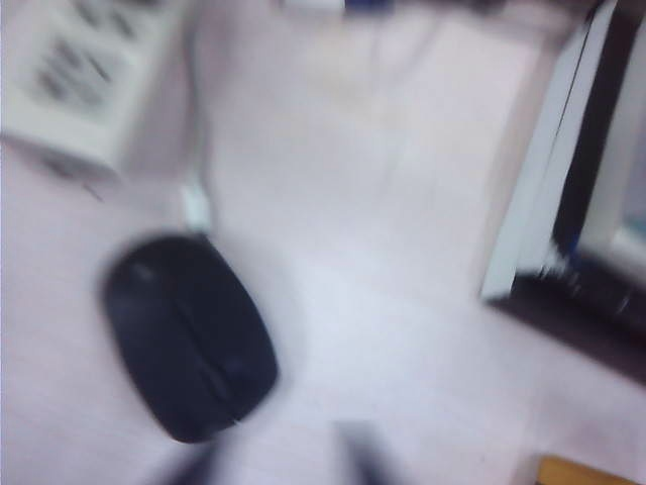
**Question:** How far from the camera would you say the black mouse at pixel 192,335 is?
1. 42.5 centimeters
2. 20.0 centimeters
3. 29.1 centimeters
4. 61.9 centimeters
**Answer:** 2. 20.0 centimeters

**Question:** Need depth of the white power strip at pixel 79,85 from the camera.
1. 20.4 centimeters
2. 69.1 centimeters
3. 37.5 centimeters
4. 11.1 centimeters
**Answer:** 1. 20.4 centimeters

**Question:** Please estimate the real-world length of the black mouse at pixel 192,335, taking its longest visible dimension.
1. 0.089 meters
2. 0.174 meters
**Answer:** 1. 0.089 meters

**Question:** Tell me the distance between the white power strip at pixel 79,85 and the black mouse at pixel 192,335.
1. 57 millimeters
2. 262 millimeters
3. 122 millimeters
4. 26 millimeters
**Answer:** 3. 122 millimeters

